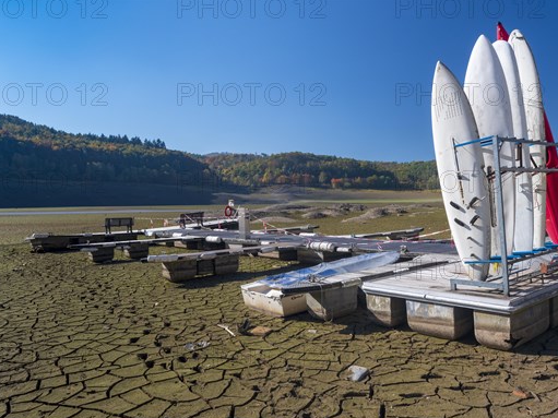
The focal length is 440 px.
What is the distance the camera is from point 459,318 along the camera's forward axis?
591cm

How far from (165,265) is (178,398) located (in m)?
6.29

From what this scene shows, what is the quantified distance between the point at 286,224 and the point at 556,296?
2568 cm

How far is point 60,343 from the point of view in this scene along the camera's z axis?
632 cm

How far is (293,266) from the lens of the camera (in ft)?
41.3

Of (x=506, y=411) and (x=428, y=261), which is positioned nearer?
(x=506, y=411)

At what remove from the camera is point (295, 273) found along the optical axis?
8349mm

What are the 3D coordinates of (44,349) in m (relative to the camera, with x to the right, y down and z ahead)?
(-3.20, 1.92, 6.05)

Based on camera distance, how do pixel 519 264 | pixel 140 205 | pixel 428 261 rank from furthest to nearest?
pixel 140 205, pixel 428 261, pixel 519 264

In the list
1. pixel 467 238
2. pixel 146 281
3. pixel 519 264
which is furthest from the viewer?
pixel 146 281

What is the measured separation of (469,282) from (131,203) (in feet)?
240

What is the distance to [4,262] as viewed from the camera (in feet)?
48.0

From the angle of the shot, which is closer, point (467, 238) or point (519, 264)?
point (467, 238)

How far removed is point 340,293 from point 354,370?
2.37 m

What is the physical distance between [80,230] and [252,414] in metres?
27.5

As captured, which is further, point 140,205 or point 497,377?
point 140,205

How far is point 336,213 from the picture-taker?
39.8 m

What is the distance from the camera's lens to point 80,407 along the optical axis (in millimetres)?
4334

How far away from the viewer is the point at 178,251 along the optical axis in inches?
663

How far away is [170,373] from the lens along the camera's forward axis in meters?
5.10

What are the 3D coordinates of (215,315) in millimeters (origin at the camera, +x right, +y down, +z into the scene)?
(-1092, 1849, 7626)

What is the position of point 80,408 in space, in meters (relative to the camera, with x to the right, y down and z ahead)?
(-1.93, 1.95, 4.31)

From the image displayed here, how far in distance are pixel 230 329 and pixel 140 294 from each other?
11.9 ft
